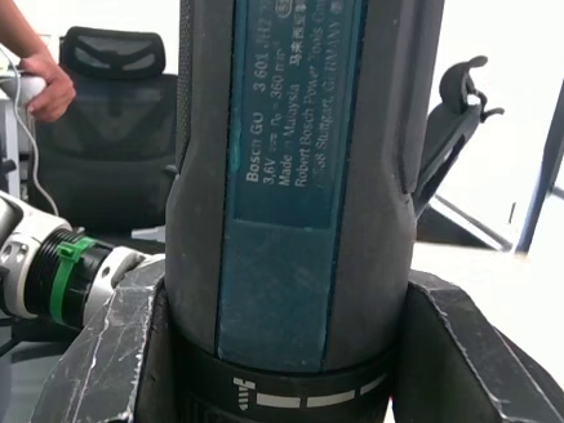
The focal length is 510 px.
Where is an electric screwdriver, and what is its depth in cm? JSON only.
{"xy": [310, 23], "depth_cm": 5.9}
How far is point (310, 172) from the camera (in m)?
0.063
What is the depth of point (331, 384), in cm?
7.3
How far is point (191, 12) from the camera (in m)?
0.065
